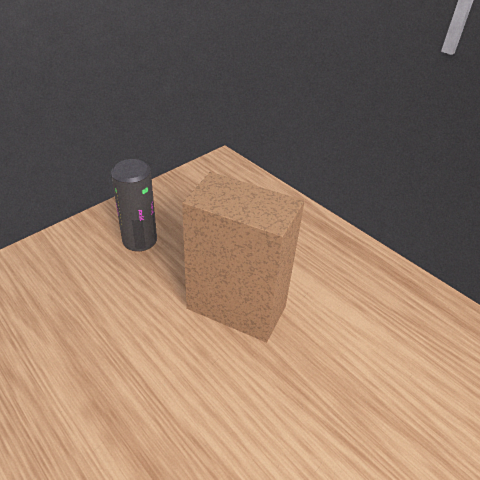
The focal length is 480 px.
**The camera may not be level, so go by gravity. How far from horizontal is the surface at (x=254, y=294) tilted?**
Approximately 90°

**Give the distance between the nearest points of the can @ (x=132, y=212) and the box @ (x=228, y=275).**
Approximately 4.0 inches

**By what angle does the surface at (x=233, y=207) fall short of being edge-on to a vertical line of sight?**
Approximately 90°

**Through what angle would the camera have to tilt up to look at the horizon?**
Approximately 43°

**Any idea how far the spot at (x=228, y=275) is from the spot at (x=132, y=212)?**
Approximately 7.2 inches

